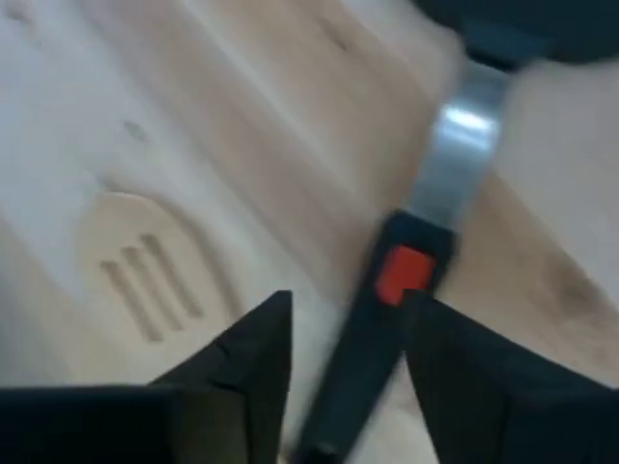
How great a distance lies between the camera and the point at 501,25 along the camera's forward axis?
0.139 m

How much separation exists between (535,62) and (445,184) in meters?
0.051

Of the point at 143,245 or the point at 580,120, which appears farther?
the point at 143,245

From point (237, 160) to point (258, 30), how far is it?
5.1cm

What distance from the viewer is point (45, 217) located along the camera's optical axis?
0.645 feet

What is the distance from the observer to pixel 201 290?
18.1cm

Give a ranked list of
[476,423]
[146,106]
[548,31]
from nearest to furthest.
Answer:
1. [476,423]
2. [548,31]
3. [146,106]

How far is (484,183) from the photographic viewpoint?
5.85 inches

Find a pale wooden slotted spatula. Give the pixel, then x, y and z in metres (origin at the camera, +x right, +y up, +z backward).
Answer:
(148, 273), at (-0.072, -0.019, -0.186)

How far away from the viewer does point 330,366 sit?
15.8 centimetres

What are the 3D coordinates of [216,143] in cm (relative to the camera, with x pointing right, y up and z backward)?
(-3.8, 3.6, -17.2)

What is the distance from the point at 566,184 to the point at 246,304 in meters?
0.129

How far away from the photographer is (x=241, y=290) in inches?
6.94

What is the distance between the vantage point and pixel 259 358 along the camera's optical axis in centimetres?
6.8

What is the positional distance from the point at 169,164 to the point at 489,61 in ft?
0.425

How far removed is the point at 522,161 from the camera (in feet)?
0.476

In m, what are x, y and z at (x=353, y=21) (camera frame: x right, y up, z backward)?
(0.016, 0.077, -0.153)
